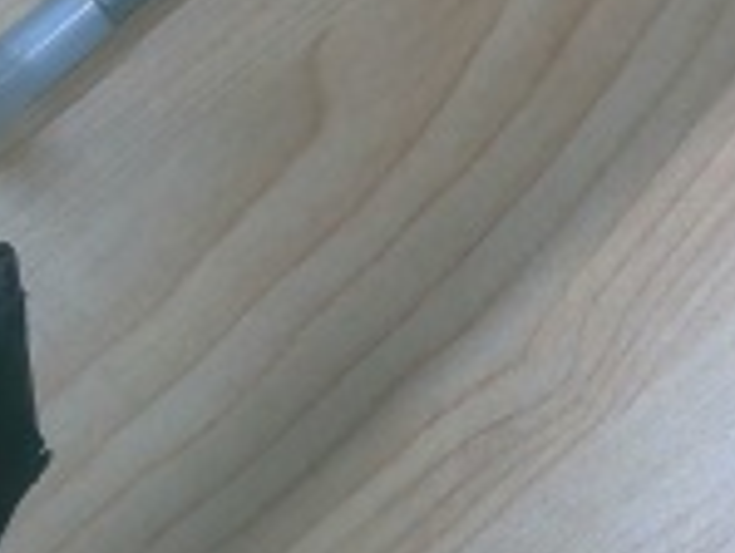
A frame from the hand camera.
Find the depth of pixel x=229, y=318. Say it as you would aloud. nineteen centimetres
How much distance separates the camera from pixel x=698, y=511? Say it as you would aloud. eighteen centimetres
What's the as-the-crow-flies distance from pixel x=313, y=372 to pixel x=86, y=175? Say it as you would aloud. five centimetres
